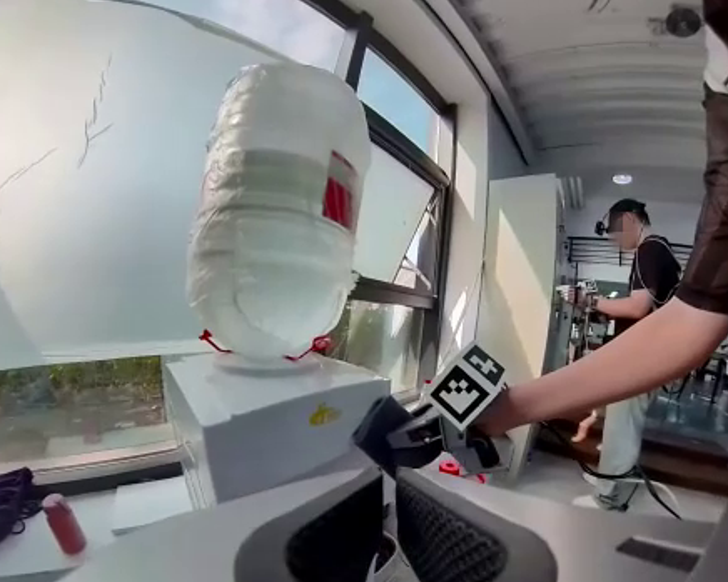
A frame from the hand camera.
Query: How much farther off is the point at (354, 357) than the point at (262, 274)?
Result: Something like 1.01 m.
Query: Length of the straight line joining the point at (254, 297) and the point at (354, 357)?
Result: Approximately 1.07 m.
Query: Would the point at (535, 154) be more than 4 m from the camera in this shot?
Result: Nope.
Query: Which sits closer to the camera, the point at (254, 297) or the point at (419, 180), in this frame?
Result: The point at (254, 297) is closer to the camera.
